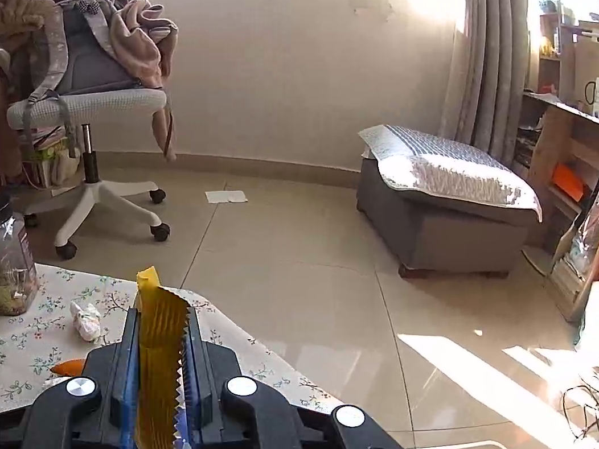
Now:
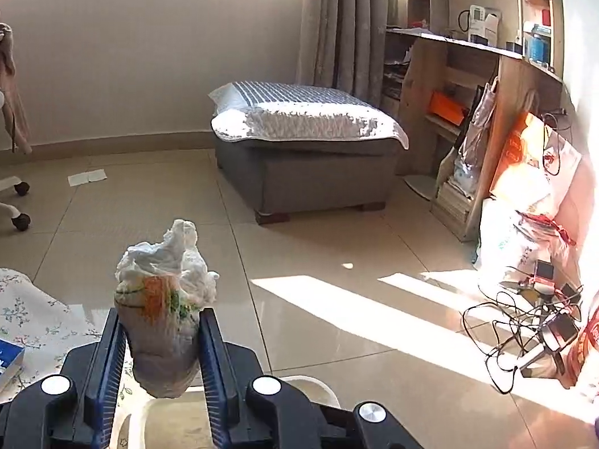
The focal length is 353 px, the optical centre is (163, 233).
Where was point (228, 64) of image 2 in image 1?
[376, 104]
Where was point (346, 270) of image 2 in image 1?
[477, 337]
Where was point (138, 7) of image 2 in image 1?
[293, 30]
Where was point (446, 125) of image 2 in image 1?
[566, 199]
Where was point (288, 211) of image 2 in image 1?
[430, 269]
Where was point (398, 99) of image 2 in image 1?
[528, 167]
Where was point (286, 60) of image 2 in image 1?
[431, 110]
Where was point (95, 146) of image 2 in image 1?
[233, 165]
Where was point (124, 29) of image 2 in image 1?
[278, 50]
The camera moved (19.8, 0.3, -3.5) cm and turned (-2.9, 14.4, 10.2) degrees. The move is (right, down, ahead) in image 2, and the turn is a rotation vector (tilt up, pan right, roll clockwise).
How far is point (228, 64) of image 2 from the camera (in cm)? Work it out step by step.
In image 1: (376, 104)
Lens distortion: too large to triangulate
Estimated depth ~ 156.8 cm
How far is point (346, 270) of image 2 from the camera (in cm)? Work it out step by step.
In image 1: (477, 337)
Lens distortion: too large to triangulate
Estimated depth ~ 89.1 cm
